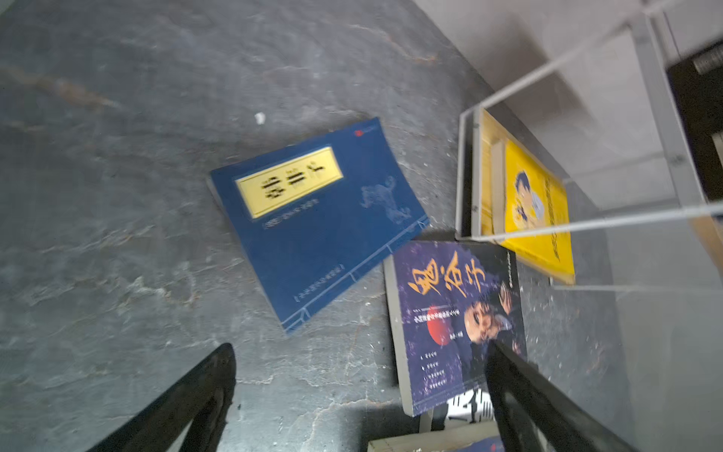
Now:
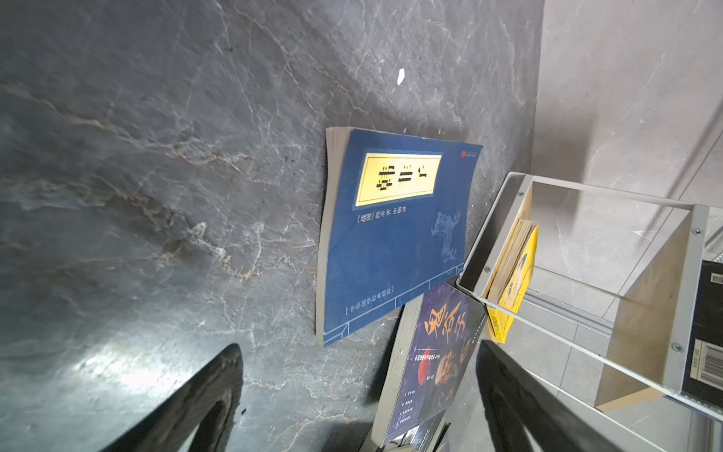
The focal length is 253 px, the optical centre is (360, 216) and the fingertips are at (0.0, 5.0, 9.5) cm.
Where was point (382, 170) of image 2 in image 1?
[263, 184]
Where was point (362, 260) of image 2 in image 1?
[291, 255]
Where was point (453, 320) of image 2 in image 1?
[460, 272]
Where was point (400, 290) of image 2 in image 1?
[352, 265]
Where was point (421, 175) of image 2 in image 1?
[316, 169]
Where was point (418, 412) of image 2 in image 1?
[459, 374]
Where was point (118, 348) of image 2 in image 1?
[113, 372]
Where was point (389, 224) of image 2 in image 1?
[304, 218]
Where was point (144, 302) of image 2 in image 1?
[118, 338]
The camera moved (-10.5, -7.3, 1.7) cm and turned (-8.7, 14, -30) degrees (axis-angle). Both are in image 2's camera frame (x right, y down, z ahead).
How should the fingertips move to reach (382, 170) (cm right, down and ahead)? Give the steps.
In image 1: (263, 184)
Lens distortion: small
With the camera's turn undone = (263, 184) rotated by (8.7, -14, 30) degrees = (226, 68)
Disparity in x = 226 - 382 = -156 px
Pixels from centre = 226 - 360 = -134 px
Depth = (focal length × move right - pixels from centre × move ahead) / disparity = (253 × (-10.5) - (-134) × 1.7) / (-156) = (-2656.5 - (-227.8)) / (-156) = -2428.7 / (-156) = 15.6 cm
Right of the camera = (x - centre x) × depth / focal length = (382 - 360) × 15.6 / 253 = 1.4 cm
Down from the camera = (y - centre y) × depth / focal length = (170 - 216) × 15.6 / 253 = -2.8 cm
From the fingertips = (right, down, depth) - fingertips = (1.4, -2.8, 15.6) - (0.0, 5.0, 9.5) = (1.4, -7.8, 6.1) cm
Between the fingers? no
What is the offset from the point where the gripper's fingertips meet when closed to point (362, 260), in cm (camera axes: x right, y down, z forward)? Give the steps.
In image 1: (291, 255)
Lens distortion: small
With the camera's turn undone = (291, 255) rotated by (8.7, -14, 30) degrees = (220, 159)
Disparity in x = 220 - 362 = -142 px
Pixels from centre = 220 - 360 = -140 px
Depth = (focal length × move right - pixels from centre × move ahead) / disparity = (253 × (-10.5) - (-140) × 1.7) / (-142) = (-2656.5 - (-238)) / (-142) = -2418.5 / (-142) = 17.0 cm
Right of the camera ≈ 0.1 cm
Down from the camera ≈ 2.8 cm
From the fingertips = (right, down, depth) - fingertips = (0.1, 2.8, 17.0) - (0.0, 5.0, 9.5) = (0.1, -2.2, 7.5) cm
Between the fingers? no
